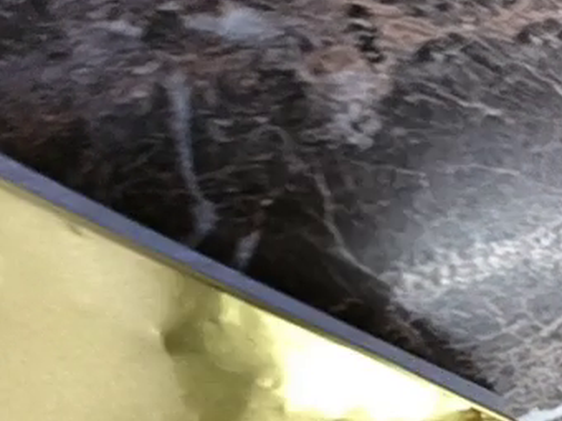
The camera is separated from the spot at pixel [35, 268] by 0.112 meters.
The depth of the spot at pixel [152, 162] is 0.106 meters.
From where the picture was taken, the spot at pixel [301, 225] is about 0.111 meters away.
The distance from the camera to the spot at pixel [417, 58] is 0.099 meters.
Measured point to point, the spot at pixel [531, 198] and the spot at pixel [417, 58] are 0.038 meters apart.
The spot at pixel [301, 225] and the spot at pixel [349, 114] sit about 0.024 meters from each other.
